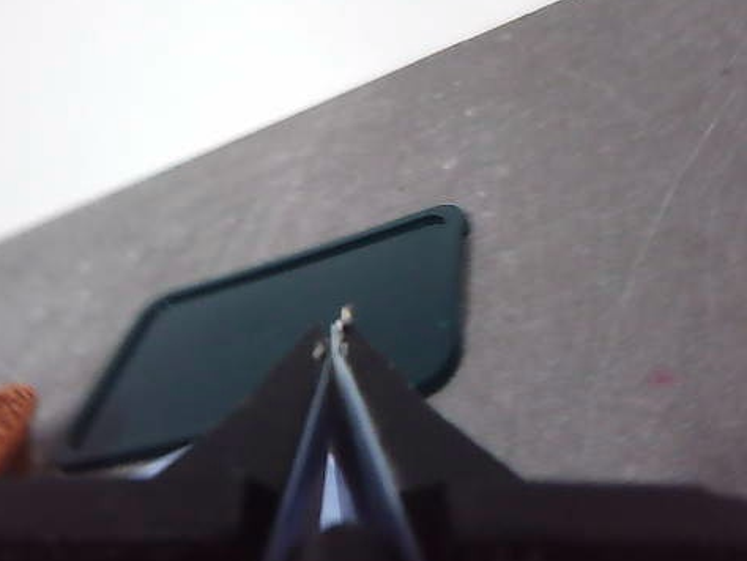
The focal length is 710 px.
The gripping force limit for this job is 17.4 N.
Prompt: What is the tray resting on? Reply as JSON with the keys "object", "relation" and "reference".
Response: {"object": "tray", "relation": "on", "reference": "grey surface"}

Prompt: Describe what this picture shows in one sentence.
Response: A dark gripper with its jaws together points toward a dark, round-cornered tray on a scuffed grey surface, with part of a rough orange object at the left edge.

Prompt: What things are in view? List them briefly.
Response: gripper jaws, dark tray, grey surface, orange textured object

Prompt: Need depth of the black tray located at (273, 333) from the camera.
Response: 43.8 cm

Prompt: Tell me whether the black tray located at (273, 333) is left or right of the end effector.
Response: left

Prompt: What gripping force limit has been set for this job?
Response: 17.4 N

